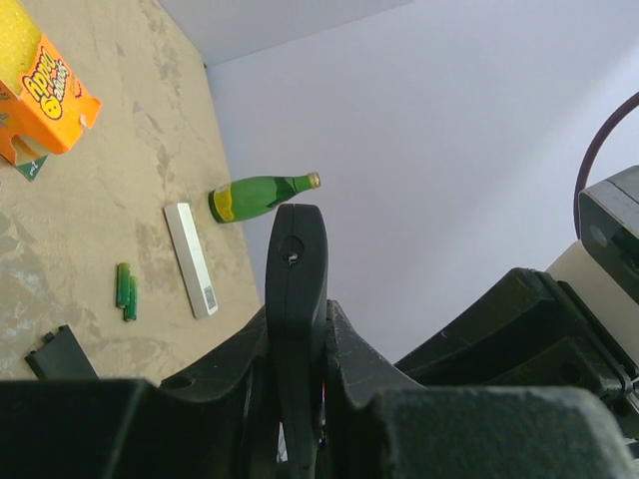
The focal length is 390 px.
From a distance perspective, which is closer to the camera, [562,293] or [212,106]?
[562,293]

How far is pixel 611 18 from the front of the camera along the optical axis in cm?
79.5

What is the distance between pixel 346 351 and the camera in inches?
3.61

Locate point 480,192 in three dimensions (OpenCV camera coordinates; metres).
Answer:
(0.318, -0.104, 0.797)

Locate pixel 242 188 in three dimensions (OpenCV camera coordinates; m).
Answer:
(-0.138, -0.090, 0.644)

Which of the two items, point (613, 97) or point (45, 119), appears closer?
point (45, 119)

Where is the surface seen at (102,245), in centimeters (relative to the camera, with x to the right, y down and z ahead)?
(-20.5, 0.3, 35.4)

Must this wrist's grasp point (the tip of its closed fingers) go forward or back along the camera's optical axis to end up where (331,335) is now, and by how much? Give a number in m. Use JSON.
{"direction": "back", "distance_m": 0.046}

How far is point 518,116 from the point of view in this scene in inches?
31.48

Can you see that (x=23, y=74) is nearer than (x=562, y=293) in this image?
No

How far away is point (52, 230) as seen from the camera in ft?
0.981

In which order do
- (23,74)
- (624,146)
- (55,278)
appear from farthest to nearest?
(624,146), (55,278), (23,74)

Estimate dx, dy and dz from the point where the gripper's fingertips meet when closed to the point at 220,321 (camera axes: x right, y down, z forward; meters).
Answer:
(-0.147, 0.091, 0.420)

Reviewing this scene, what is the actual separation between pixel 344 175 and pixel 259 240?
0.230 meters

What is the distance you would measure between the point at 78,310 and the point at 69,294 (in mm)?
15

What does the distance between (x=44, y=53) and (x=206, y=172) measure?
405 millimetres

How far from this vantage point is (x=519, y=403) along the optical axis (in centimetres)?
3.1

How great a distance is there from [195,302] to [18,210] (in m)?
0.244

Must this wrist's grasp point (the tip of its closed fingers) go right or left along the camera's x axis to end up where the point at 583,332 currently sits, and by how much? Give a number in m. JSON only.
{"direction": "right", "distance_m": 0.113}

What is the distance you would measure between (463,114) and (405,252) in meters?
0.316

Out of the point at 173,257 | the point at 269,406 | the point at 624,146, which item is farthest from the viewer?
the point at 624,146

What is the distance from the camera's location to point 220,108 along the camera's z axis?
865 mm

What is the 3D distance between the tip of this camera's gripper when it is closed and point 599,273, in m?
0.128

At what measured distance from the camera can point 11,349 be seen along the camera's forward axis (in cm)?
24.2

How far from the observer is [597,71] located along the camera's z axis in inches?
31.12

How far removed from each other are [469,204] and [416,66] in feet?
1.039

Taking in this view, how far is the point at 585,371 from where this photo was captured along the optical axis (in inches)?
5.62
